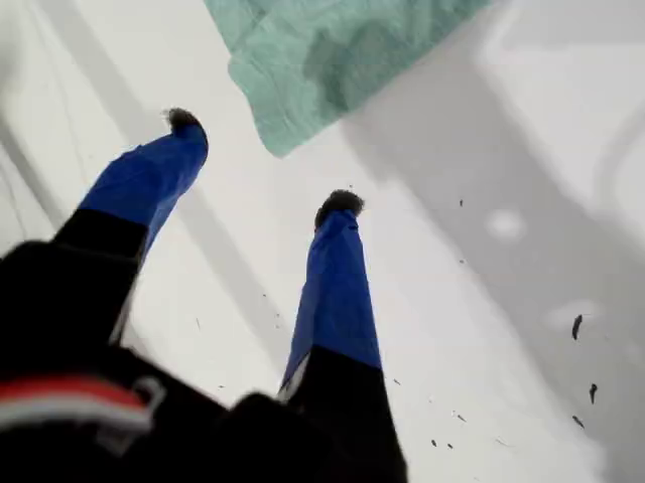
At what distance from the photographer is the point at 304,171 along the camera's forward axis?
25.7 cm

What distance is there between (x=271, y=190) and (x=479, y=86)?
0.124 m

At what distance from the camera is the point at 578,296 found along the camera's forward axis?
21.2cm

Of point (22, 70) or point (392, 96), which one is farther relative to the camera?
point (22, 70)

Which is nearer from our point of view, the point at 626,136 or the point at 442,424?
the point at 626,136

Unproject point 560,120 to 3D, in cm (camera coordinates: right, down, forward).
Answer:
(9.0, -4.5, 18.6)

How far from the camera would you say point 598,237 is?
7.80 inches

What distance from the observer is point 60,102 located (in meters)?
0.331

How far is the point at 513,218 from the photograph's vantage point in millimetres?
212

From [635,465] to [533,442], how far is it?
45 millimetres

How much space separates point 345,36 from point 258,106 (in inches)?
2.35

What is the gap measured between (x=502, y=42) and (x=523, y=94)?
21 millimetres

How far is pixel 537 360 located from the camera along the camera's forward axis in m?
0.234

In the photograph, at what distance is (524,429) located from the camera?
0.836ft

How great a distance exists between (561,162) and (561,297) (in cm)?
6.1

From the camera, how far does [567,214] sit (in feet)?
0.655

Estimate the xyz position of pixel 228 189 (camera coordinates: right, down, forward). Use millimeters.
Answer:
(-54, -31, 290)

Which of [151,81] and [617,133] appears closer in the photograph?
[617,133]

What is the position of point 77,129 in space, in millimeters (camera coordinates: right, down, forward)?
(-162, -76, 334)

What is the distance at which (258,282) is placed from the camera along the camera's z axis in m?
0.311

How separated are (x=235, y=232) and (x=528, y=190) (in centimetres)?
17.1
